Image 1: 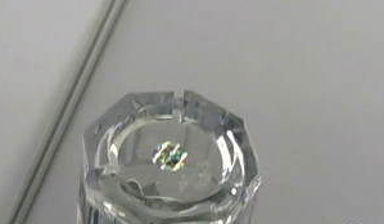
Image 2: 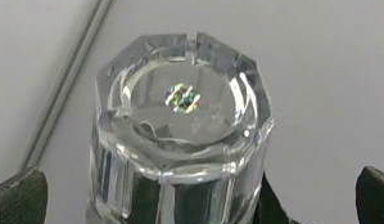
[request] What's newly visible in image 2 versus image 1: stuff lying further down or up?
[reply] Down.
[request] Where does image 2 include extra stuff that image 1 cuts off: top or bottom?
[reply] Bottom.
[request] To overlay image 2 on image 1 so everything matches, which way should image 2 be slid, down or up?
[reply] Down.
